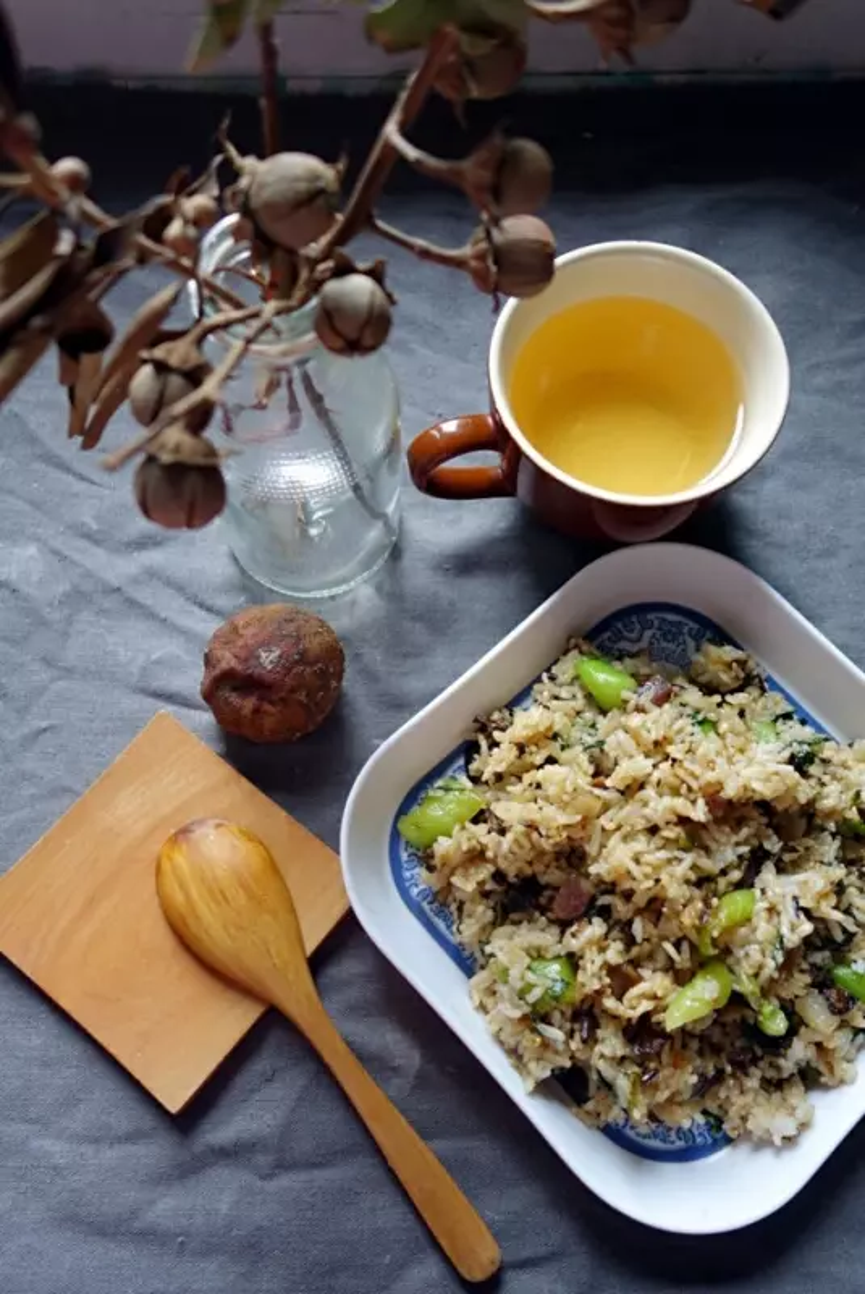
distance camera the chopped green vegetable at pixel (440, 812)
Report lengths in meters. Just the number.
0.645
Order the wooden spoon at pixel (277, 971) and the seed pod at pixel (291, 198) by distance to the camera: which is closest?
seed pod
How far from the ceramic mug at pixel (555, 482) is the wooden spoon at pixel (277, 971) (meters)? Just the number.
0.181
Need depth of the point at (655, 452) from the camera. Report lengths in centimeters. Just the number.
66.7
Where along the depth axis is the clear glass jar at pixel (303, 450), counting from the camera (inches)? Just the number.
24.4
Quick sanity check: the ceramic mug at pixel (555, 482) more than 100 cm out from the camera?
no
